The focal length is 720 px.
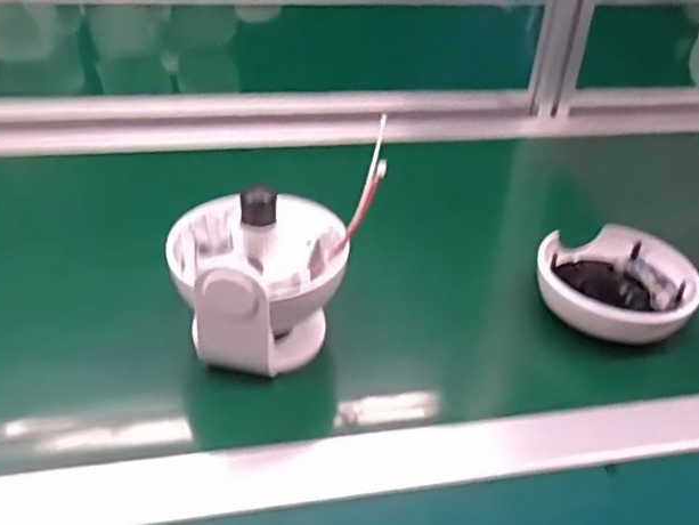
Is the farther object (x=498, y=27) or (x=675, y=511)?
(x=498, y=27)

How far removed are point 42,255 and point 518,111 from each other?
0.770m

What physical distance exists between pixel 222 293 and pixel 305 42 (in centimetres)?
116.5

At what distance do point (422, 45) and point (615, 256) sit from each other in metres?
0.975

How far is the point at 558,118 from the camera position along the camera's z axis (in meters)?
0.854

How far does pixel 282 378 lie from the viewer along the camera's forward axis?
491 mm

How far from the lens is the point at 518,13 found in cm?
133.2

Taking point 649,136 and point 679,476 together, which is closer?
point 679,476

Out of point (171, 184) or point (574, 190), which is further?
point (171, 184)

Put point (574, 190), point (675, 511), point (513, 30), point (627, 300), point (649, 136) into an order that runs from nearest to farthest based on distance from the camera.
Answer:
point (675, 511), point (627, 300), point (649, 136), point (574, 190), point (513, 30)

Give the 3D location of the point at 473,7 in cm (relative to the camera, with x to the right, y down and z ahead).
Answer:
(23.9, -49.0, 137.5)

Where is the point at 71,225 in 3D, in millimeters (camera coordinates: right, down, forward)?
(-450, -60, 1167)

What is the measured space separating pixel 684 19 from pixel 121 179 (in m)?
1.471

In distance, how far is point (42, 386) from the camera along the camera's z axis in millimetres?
1168

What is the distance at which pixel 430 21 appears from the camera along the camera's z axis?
1424 millimetres

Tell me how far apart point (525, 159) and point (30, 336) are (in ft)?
2.672

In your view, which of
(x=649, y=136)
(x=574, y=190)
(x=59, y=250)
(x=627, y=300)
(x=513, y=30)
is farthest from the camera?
(x=513, y=30)

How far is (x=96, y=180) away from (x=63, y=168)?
5.3cm

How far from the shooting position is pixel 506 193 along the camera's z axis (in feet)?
3.202

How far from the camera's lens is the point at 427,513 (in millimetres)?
412

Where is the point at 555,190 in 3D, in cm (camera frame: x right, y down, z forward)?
(26.7, -9.4, 92.4)

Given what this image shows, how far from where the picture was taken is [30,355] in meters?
1.159

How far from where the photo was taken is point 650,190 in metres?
0.836
